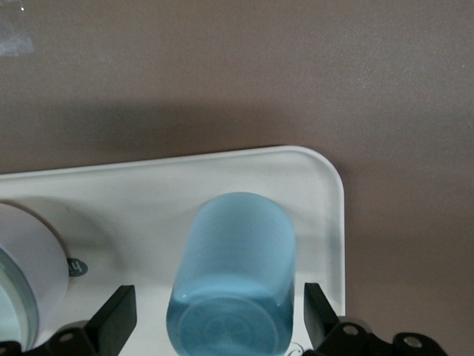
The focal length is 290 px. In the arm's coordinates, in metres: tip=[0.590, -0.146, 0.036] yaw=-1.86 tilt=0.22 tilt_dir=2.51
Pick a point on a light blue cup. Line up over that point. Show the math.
Light blue cup: at (231, 305)
Where the gripper would land: (221, 289)
Error right in the picture ≈ 0.012 m
Error up in the picture ≈ 0.024 m, after correcting for the viewing angle (in raw pixels, the point is below the landing spot)
Picture right, in the arm's axes = (cos(yaw), sin(yaw)) = (cos(-1.86), sin(-1.86)) = (-0.285, -0.958)
Picture up, in the arm's axes = (-sin(yaw), cos(yaw)) = (0.958, -0.285)
Move = error right × picture right + error up × picture up = 0.012 × (-0.285, -0.958) + 0.024 × (0.958, -0.285) = (0.020, -0.018) m
New position = tip + move = (0.590, -0.146) + (0.020, -0.018) = (0.610, -0.164) m
Length of the move = √(0.020² + (-0.018)²) = 0.027 m
Already lined up (within 0.02 m)? 0.027 ≥ 0.02, so no
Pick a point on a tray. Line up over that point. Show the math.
Tray: at (121, 216)
Where the gripper would land: (221, 289)
Error right in the picture ≈ -0.075 m
Error up in the picture ≈ 0.026 m
Picture right, in the arm's axes = (cos(yaw), sin(yaw)) = (cos(-1.86), sin(-1.86)) = (-0.285, -0.958)
Picture up, in the arm's axes = (-sin(yaw), cos(yaw)) = (0.958, -0.285)
Move = error right × picture right + error up × picture up = -0.075 × (-0.285, -0.958) + 0.026 × (0.958, -0.285) = (0.046, 0.064) m
New position = tip + move = (0.590, -0.146) + (0.046, 0.064) = (0.636, -0.082) m
Length of the move = √(0.046² + 0.064²) = 0.079 m
Already lined up (within 0.02 m)? 0.079 ≥ 0.02, so no
